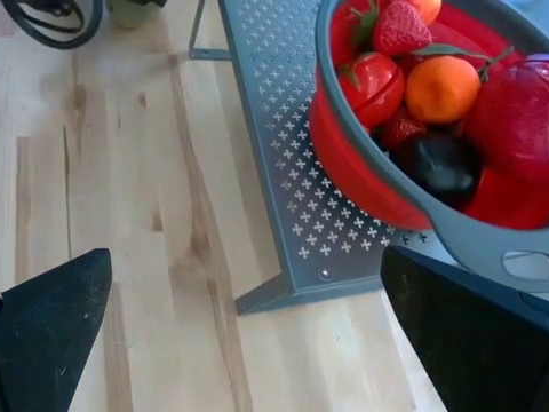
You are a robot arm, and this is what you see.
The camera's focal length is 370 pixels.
Q: Sideways move to line up with the red bowl at (514, 204), please. (Unit: m) Round it.
A: Estimate: 0.16 meters right.
